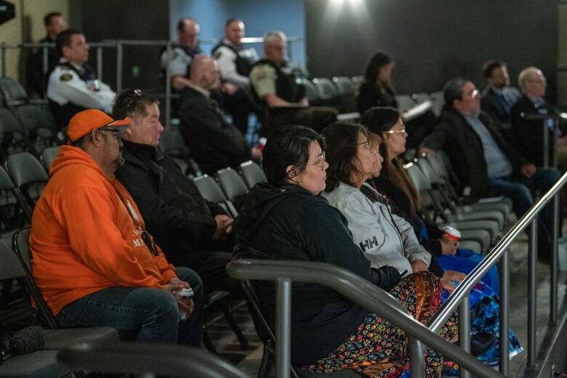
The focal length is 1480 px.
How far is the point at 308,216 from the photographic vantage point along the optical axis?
4.89 m

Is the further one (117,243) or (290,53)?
(290,53)

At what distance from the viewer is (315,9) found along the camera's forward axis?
793 inches

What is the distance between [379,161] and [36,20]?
11.5m

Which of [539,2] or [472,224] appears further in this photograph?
[539,2]

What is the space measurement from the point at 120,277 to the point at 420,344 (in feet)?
7.18

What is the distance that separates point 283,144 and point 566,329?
3.42 meters

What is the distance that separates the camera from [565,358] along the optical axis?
27.7 ft

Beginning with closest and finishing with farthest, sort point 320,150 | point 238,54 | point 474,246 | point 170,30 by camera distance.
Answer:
point 320,150
point 474,246
point 238,54
point 170,30

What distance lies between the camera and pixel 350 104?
18427 millimetres

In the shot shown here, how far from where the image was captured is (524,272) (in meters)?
11.0

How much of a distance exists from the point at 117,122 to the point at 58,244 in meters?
0.68

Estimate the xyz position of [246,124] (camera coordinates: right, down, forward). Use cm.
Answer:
(-38, -65, 1490)

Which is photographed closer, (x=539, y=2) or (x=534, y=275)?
(x=534, y=275)

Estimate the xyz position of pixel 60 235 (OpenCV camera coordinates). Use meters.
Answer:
(-0.86, 0.18, 5.70)

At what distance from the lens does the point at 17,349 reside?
16.7 ft

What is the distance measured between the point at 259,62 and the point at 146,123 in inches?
245

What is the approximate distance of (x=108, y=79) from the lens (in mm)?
19193

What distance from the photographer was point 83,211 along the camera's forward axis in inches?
222

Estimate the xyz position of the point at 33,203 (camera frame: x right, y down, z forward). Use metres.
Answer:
(-1.46, 0.08, 8.63)

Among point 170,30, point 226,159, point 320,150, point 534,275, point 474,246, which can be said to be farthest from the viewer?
point 170,30

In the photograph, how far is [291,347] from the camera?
4.90 m

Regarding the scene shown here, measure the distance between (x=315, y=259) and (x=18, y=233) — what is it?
1.48 meters
